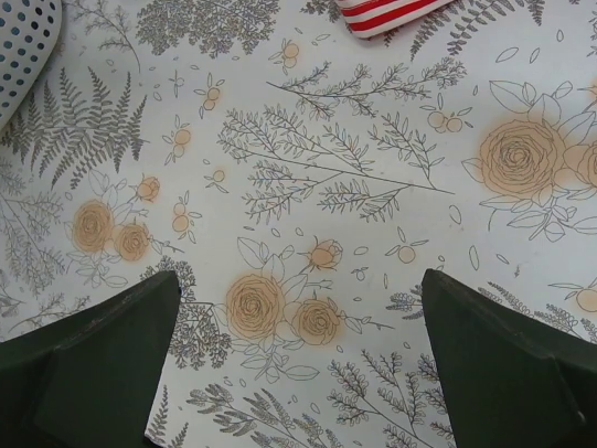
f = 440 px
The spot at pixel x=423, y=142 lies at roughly 24.1 centimetres from the camera.
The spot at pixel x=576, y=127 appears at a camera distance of 21.4 centimetres.
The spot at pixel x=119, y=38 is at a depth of 33.8 centimetres.
